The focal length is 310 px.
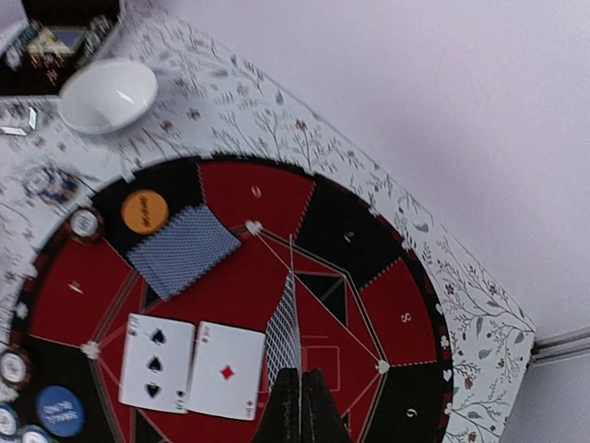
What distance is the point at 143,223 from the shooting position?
0.962ft

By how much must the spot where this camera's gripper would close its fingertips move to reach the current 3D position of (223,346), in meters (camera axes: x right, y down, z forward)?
(-0.068, 0.063, 0.173)

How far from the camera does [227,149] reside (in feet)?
1.209

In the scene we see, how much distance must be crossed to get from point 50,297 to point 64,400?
9.9 centimetres

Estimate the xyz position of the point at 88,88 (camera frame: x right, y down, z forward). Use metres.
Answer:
(-0.248, -0.156, 0.294)

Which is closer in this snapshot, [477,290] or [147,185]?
[147,185]

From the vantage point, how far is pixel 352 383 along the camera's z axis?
0.932ft

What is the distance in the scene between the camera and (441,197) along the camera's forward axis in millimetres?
392

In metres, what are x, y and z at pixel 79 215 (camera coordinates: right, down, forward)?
(-0.216, -0.004, 0.262)

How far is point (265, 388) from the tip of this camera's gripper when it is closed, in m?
0.198

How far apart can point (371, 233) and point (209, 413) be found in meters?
0.266

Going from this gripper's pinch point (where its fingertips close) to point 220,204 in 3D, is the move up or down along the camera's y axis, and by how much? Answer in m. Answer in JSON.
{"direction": "up", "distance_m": 0.069}

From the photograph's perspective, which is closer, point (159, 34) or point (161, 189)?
point (161, 189)

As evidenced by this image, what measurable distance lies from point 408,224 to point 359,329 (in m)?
0.160

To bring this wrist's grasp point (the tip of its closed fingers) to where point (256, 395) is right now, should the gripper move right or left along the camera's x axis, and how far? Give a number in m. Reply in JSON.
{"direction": "left", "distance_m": 0.038}

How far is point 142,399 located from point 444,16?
0.458m

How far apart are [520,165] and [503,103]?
0.074 m

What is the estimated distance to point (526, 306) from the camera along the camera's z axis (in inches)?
15.27

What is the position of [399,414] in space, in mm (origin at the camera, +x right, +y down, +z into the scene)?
(110, 208, 279)

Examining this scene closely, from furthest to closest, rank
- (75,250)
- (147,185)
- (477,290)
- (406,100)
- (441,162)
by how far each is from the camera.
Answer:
(477,290) > (441,162) > (406,100) > (147,185) > (75,250)

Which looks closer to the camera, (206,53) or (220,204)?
(220,204)

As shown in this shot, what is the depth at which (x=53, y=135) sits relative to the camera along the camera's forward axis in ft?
1.007

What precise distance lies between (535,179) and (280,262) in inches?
11.92

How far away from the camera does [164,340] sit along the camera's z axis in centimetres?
25.3

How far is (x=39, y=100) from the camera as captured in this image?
0.945 feet

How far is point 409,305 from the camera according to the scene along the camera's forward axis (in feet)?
1.121

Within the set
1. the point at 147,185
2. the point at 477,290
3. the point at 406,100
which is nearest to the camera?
the point at 147,185
